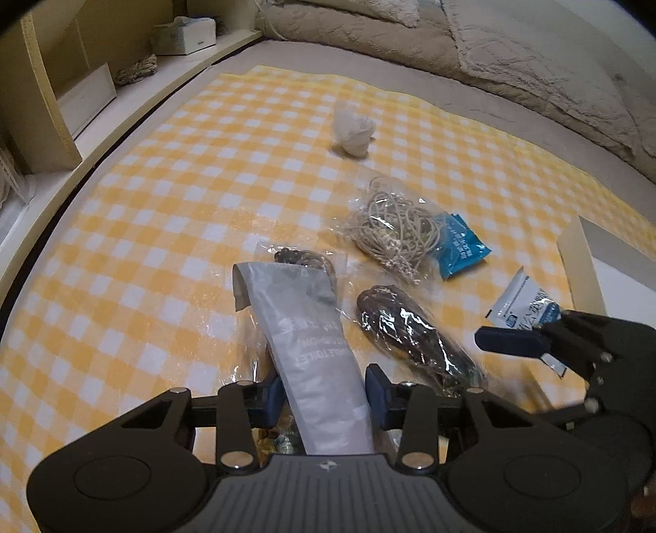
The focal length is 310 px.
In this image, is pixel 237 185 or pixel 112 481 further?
pixel 237 185

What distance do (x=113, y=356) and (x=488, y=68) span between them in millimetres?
926

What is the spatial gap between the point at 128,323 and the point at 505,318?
12.57 inches

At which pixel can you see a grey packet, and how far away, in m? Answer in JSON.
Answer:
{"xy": [312, 349], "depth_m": 0.137}

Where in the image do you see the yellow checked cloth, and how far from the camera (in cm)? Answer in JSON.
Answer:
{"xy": [144, 229], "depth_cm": 24.0}

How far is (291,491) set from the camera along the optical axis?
52 millimetres

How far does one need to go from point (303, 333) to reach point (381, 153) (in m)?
0.304

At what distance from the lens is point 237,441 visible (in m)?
0.068

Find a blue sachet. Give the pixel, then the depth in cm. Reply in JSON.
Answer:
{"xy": [459, 246], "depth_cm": 27.0}

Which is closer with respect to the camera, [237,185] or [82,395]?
[82,395]

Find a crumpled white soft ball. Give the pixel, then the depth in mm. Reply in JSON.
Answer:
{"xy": [352, 131], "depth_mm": 313}

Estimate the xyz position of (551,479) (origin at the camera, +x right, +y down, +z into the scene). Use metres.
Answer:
(0.048, 0.039, 0.044)

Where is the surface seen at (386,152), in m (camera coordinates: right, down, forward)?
(0.076, -0.190, 0.358)

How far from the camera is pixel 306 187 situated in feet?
0.977

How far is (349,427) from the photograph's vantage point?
0.122 metres

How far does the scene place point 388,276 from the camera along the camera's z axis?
0.254m

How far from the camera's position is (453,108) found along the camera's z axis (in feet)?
1.570

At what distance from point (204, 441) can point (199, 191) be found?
22.8cm

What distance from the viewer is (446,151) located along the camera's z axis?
0.385 metres

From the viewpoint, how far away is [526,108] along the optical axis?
57.2cm

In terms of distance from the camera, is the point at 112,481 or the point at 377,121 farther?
the point at 377,121
